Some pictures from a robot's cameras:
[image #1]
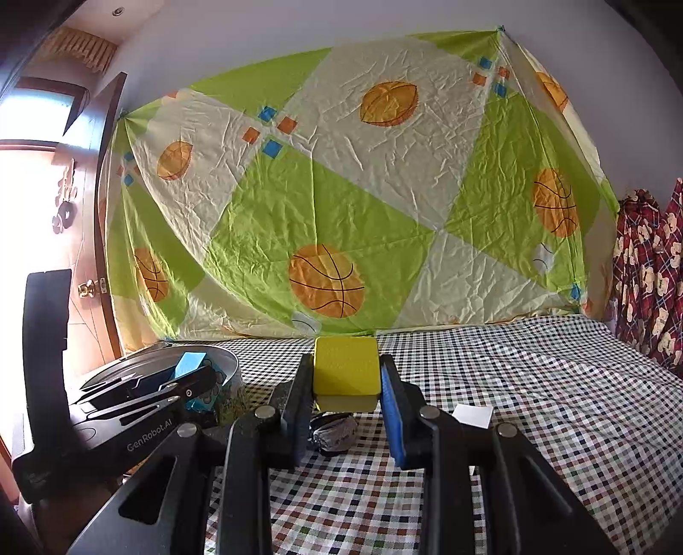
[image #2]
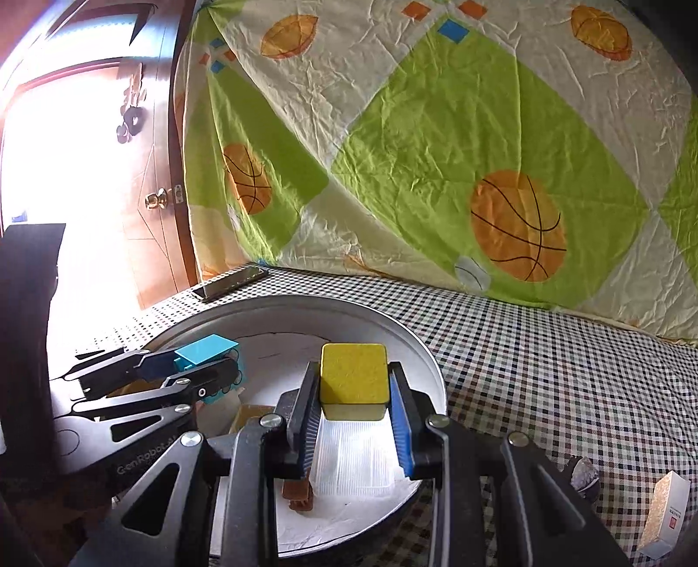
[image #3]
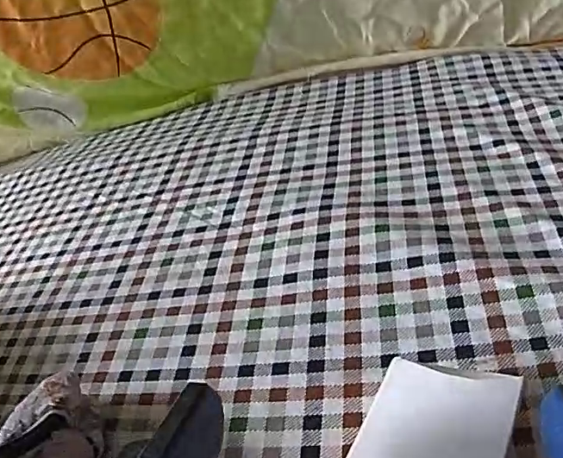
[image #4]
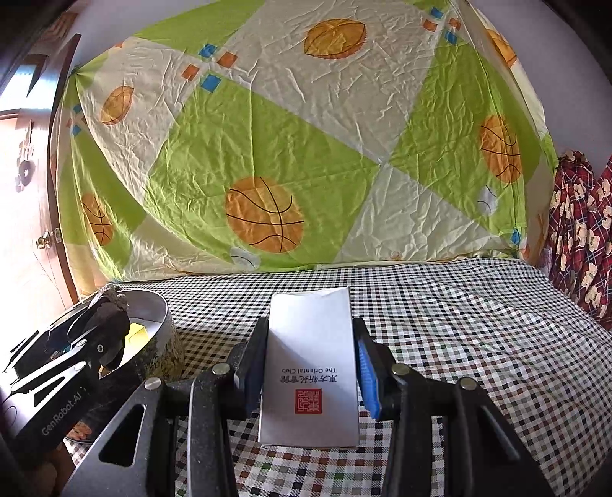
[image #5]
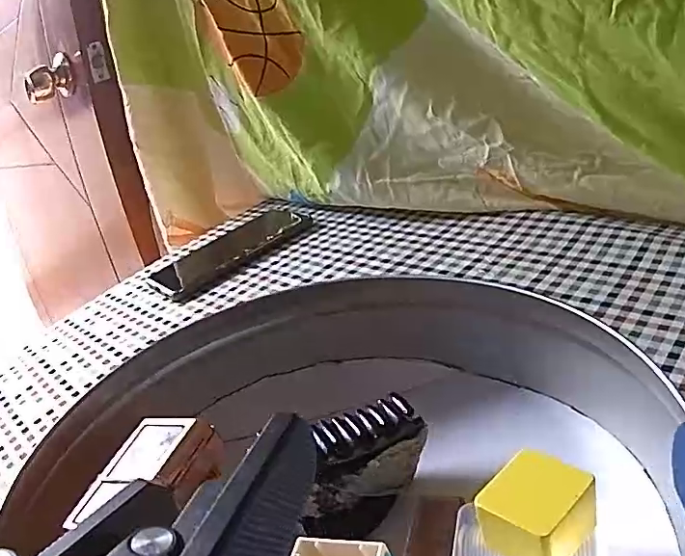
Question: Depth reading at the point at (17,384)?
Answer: ~42.8 cm

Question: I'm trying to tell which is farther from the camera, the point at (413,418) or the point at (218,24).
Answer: the point at (218,24)

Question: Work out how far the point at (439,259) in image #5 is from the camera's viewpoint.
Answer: ~44.5 cm

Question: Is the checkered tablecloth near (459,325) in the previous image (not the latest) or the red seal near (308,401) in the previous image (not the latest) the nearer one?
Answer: the red seal

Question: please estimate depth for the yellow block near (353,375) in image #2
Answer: ~10.7 cm

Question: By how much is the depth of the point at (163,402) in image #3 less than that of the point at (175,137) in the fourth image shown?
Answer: 19.1 cm

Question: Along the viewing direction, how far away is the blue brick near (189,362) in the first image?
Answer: ~18.0 cm

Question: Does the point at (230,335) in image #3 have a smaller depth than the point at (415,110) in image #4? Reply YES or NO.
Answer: YES

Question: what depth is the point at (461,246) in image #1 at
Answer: ~47.9 cm

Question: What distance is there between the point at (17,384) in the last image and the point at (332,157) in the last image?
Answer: ~34.2 cm

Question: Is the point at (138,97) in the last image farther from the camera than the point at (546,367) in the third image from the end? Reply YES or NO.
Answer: YES

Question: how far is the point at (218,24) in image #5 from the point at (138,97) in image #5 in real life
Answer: ~17.3 cm

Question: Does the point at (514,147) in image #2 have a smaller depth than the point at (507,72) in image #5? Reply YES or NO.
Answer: YES

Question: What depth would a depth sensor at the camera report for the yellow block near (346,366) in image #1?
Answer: ~10.7 cm

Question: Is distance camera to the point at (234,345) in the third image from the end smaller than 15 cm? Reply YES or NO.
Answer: NO

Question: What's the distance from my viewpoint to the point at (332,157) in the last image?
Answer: ~53.6 cm

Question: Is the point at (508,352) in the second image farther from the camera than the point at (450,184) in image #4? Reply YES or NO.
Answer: NO

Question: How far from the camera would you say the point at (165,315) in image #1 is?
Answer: ~59.9 cm

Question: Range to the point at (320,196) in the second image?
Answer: ~45.5 cm

